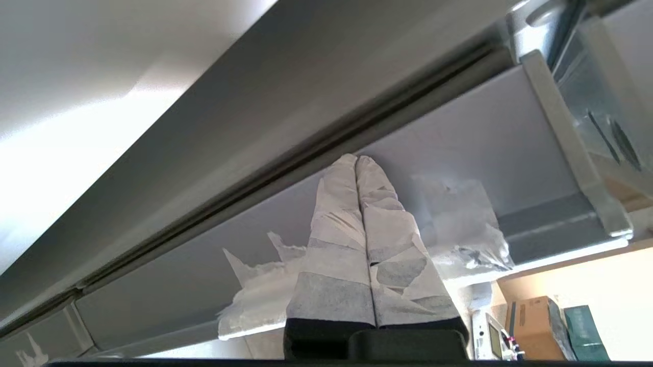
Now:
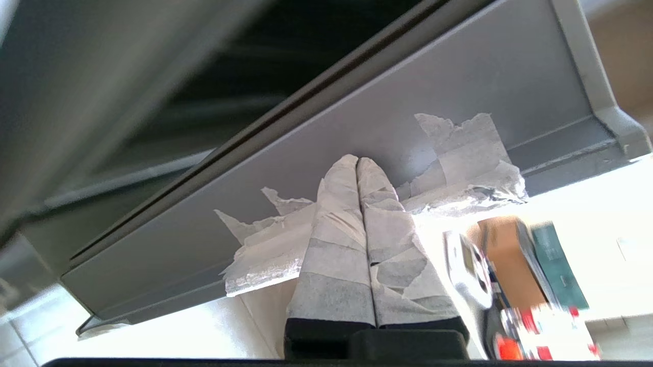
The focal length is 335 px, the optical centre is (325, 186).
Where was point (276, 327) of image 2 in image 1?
out of view
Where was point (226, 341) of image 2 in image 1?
out of view
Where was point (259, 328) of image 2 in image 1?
out of view
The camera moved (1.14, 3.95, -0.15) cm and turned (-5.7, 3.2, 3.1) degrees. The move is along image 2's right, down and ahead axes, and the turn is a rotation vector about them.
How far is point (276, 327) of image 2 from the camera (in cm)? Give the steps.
In image 1: out of view, so can't triangulate
Depth by eye ≈ 140.2 cm
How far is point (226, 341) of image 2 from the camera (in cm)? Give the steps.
In image 1: out of view, so can't triangulate
Depth by eye ≈ 122.8 cm
